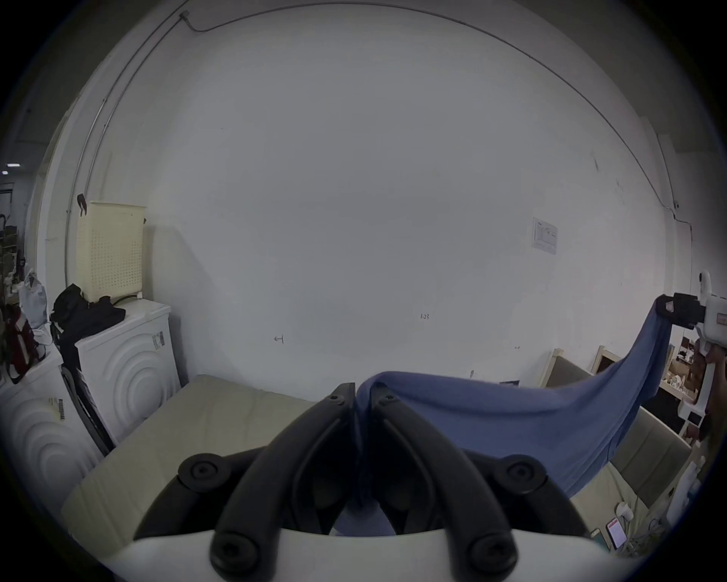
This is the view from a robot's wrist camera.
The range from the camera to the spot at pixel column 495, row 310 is 935 mm.
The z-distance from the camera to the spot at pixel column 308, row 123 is 774 mm.
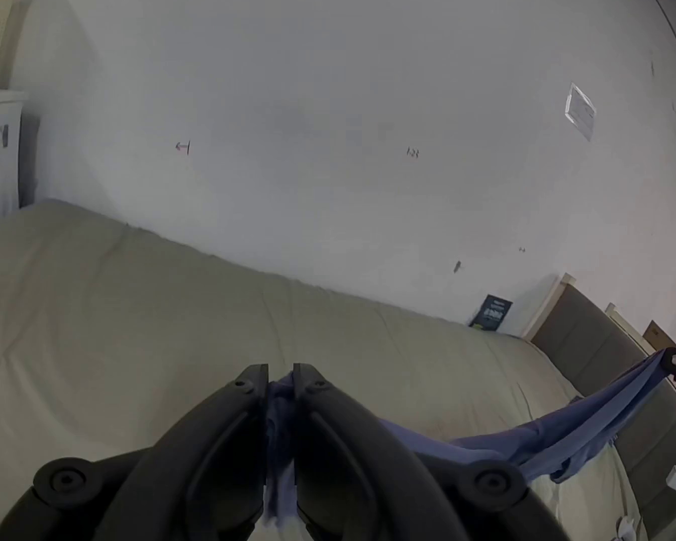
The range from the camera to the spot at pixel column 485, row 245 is 960 mm.
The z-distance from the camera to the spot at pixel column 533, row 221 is 946 mm.
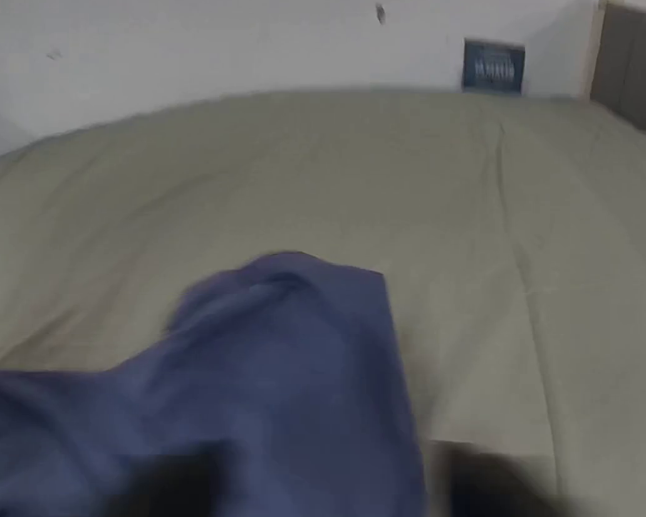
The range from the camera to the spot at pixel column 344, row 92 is 755 mm.
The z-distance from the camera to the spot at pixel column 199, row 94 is 905 mm.
